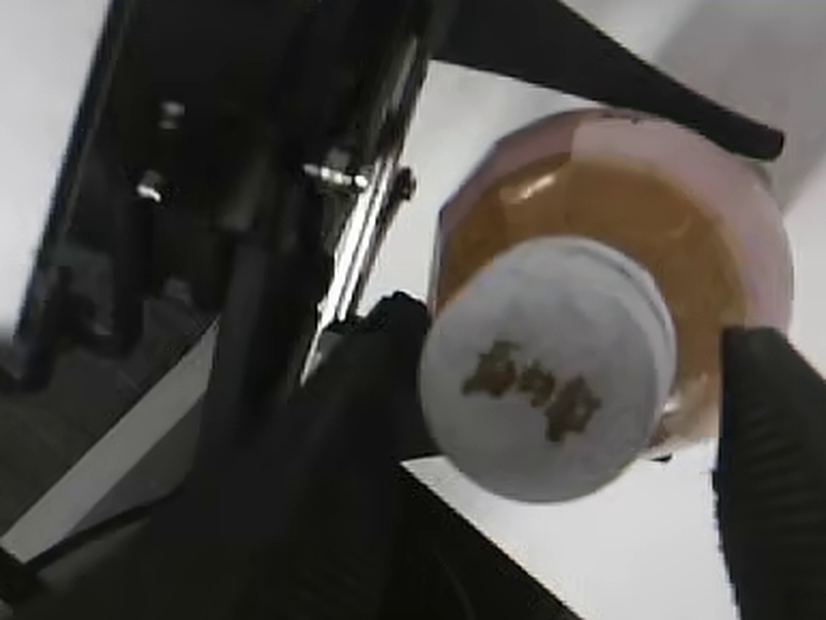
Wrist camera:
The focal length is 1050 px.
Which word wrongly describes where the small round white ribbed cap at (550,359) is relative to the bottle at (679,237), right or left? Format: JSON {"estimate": "right"}
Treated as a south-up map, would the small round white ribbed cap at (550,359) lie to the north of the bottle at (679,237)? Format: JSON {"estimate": "yes"}
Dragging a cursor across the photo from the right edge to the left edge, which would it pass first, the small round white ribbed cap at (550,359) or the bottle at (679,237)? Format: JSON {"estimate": "the bottle"}
